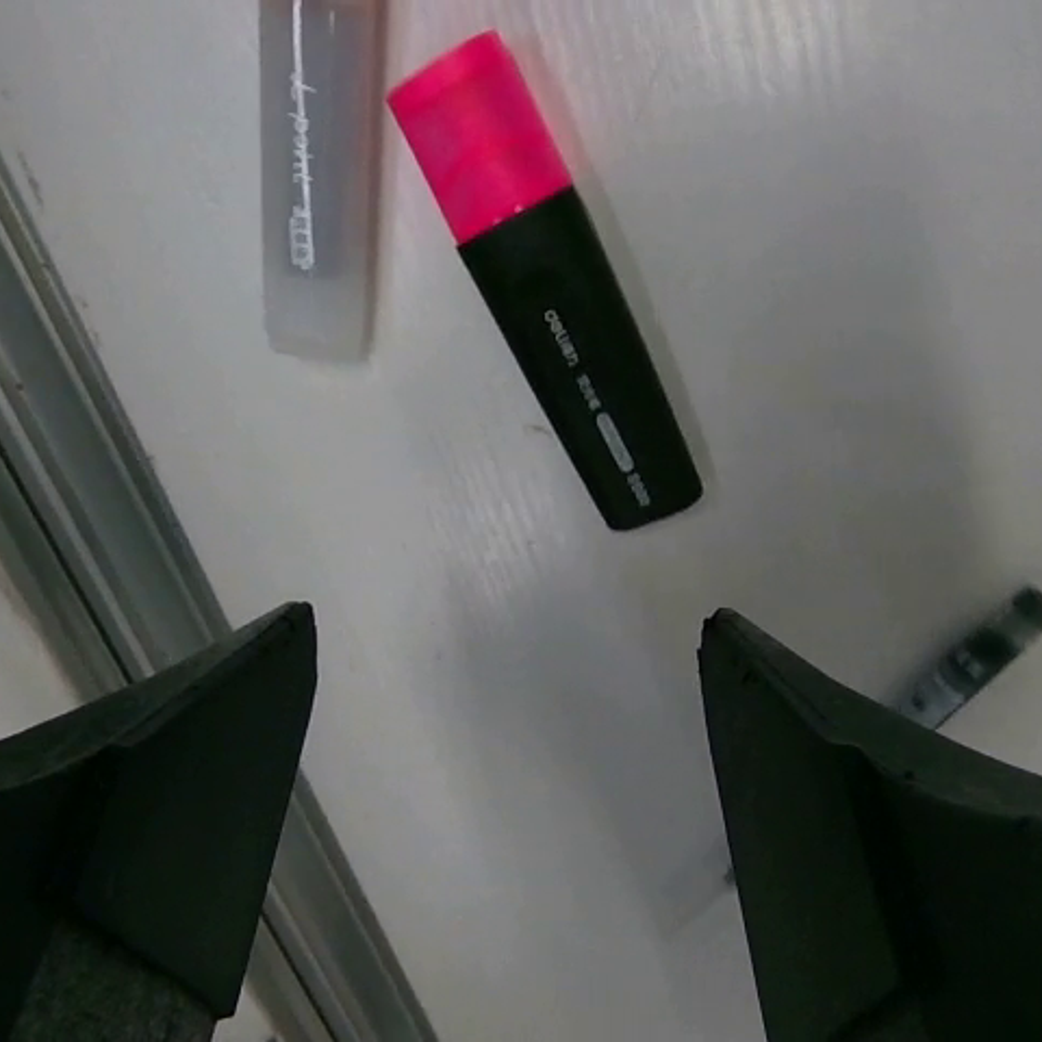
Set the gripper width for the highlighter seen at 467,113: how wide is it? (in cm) 2.6cm.
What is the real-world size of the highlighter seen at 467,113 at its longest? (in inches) 4.1in.
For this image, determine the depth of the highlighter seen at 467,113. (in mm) 162mm.
